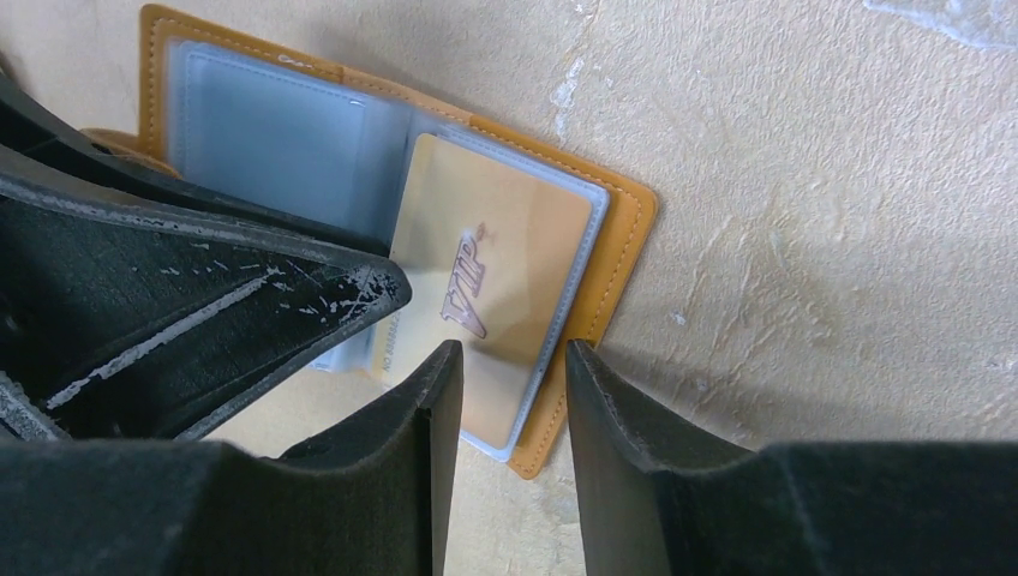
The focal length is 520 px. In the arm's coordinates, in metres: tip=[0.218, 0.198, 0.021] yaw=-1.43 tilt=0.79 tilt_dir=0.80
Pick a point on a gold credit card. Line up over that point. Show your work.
Gold credit card: pixel (492, 225)
Going straight down, the gripper lands at: (517, 347)
Offset right in the image ≈ -0.007 m
Offset up in the image ≈ 0.035 m
Image right, in the arm's axes = (cos(yaw), sin(yaw)) = (cos(-1.43), sin(-1.43)) = (0.140, -0.990)
Image up, in the arm's axes = (-sin(yaw), cos(yaw)) = (0.990, 0.140)
Move = offset right × image right + offset up × image up = -0.007 × (0.140, -0.990) + 0.035 × (0.990, 0.140) = (0.034, 0.012) m
Goal = tip + move = (0.218, 0.198) + (0.034, 0.012) = (0.252, 0.210) m
Length of the move = √(0.034² + 0.012²) = 0.036 m
Already lined up (within 0.02 m)? 0.036 ≥ 0.02, so no
